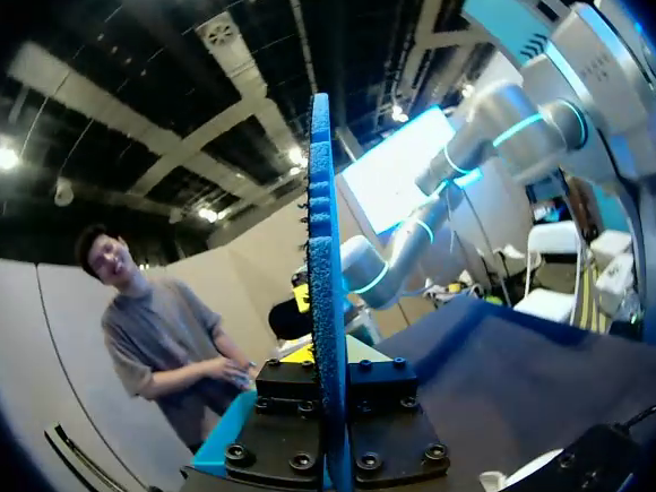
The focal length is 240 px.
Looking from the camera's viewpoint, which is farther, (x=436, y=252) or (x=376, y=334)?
(x=436, y=252)

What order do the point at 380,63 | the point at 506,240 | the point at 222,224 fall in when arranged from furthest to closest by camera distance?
the point at 222,224
the point at 380,63
the point at 506,240

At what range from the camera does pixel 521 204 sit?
6.348ft

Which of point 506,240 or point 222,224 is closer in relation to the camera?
point 506,240

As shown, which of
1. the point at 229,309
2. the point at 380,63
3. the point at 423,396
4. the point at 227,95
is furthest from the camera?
the point at 380,63

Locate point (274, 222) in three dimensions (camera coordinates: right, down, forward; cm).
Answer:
(-58.4, -25.7, 254.9)

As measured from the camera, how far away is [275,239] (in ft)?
8.348

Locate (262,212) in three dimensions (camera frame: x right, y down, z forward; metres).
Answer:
(-1.761, -0.914, 6.273)

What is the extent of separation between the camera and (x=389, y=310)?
90.93 inches

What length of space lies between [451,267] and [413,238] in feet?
5.772

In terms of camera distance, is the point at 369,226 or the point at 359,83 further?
the point at 359,83

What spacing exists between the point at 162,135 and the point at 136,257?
285.0 cm

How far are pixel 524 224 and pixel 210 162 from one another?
534.0 centimetres

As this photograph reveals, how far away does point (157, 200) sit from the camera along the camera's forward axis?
4474 mm

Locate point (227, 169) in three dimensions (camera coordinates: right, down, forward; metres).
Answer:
(-2.215, -1.686, 4.764)

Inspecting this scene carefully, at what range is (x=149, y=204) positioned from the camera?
4.361 m

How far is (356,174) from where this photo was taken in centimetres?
206.4

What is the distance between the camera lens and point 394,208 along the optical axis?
1949mm

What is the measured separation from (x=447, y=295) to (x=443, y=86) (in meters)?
5.142

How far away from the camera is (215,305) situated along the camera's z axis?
2358 millimetres

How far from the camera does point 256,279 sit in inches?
103.41

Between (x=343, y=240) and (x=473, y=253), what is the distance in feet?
4.256

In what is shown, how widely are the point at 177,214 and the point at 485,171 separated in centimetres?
633.8
